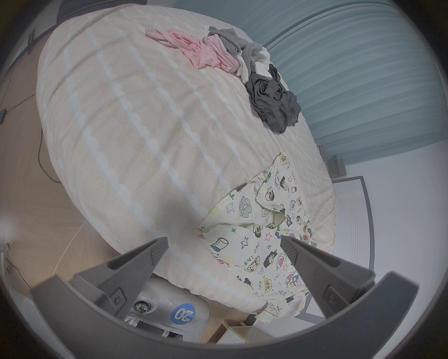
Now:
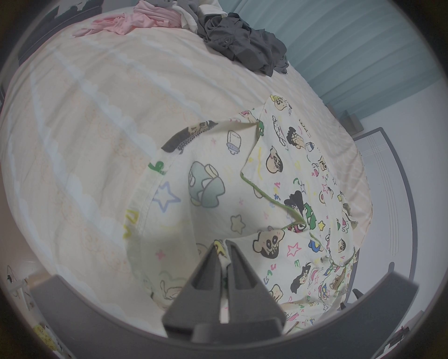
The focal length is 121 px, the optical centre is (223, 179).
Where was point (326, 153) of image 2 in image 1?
[304, 194]
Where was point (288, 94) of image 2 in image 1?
[290, 149]
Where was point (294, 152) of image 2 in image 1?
[282, 191]
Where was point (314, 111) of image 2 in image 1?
[306, 158]
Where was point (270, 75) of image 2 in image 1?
[282, 132]
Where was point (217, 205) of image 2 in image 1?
[248, 216]
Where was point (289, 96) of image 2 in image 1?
[290, 151]
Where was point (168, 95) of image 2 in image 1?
[234, 156]
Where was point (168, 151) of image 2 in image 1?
[236, 191]
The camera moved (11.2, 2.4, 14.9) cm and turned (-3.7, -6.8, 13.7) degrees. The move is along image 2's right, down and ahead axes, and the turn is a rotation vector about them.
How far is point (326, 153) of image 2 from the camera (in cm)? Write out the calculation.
In image 1: (304, 194)
Lens distortion: too large to triangulate
Depth: about 33.6 cm
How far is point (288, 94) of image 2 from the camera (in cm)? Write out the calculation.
In image 1: (290, 149)
Lens distortion: too large to triangulate
Depth: about 31.5 cm
